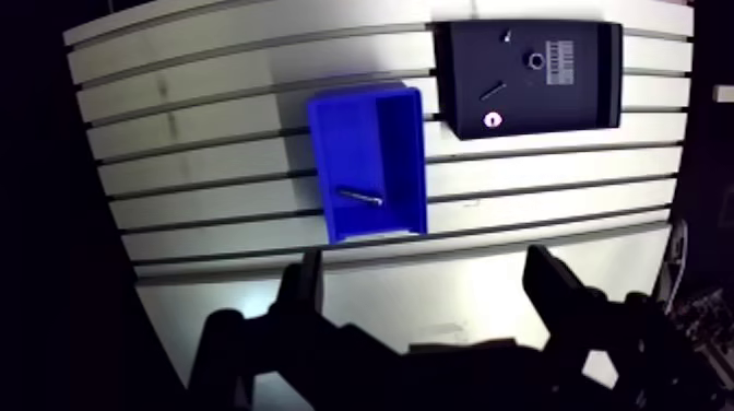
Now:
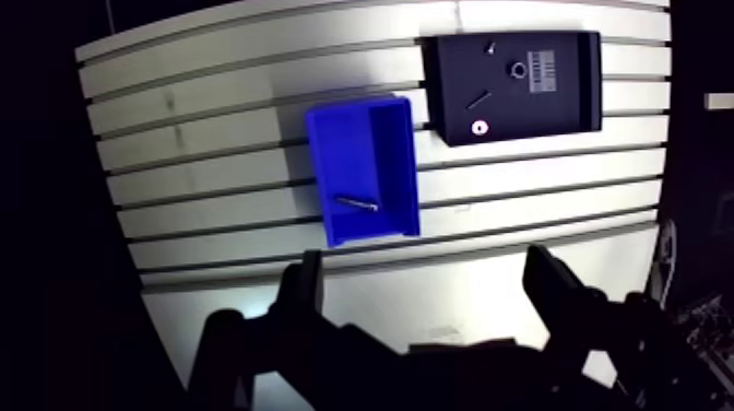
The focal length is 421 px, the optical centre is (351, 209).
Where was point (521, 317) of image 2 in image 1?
[522, 316]
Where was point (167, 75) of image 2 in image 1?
[160, 60]
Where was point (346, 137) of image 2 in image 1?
[351, 127]
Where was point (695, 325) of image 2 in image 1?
[695, 317]
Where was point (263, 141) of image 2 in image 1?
[261, 130]
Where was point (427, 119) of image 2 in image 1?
[437, 110]
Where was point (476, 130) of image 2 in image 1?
[489, 123]
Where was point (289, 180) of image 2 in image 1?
[289, 172]
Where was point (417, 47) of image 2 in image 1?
[429, 33]
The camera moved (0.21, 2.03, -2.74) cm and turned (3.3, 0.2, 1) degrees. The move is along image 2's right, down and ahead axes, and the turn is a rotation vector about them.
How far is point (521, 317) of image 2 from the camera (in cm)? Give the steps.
In image 1: (522, 316)
Lens distortion: too large to triangulate
Estimated depth ≈ 58.5 cm
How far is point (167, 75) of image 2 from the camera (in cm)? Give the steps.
In image 1: (160, 60)
Lens distortion: too large to triangulate
Estimated depth ≈ 44.2 cm
